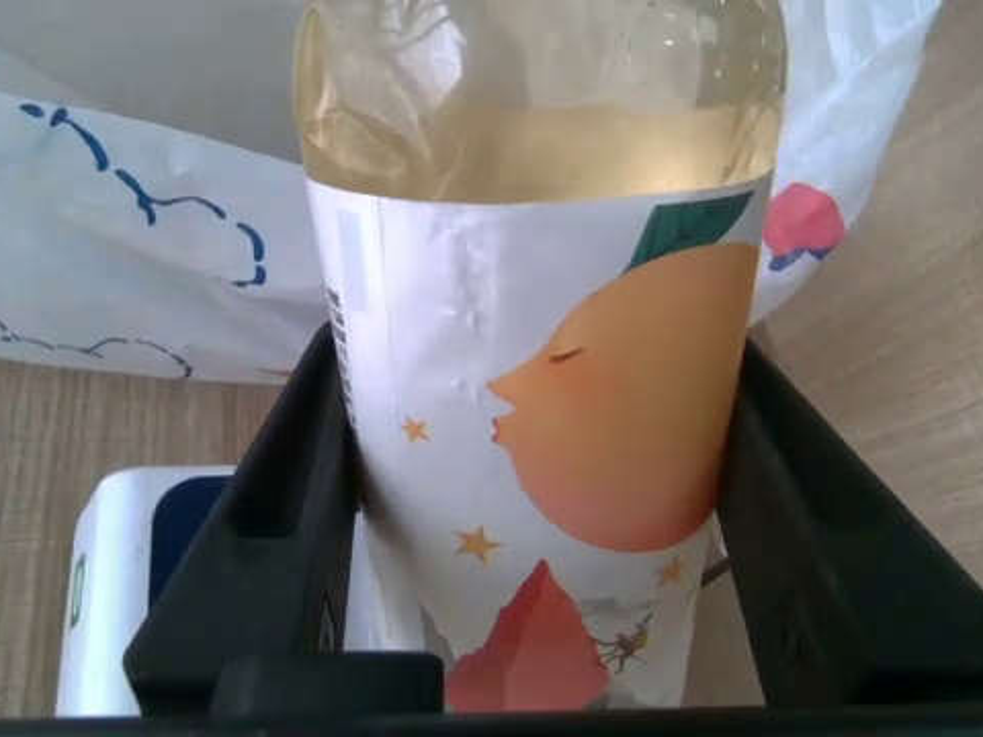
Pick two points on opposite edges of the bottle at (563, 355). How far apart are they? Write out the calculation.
Physical size ≈ 5.2 cm
Edges: (340, 355), (740, 355)
Size in the image = 740 − 340 = 400 px
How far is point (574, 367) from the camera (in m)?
0.076
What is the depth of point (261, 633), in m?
0.067
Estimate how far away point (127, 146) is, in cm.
14.2
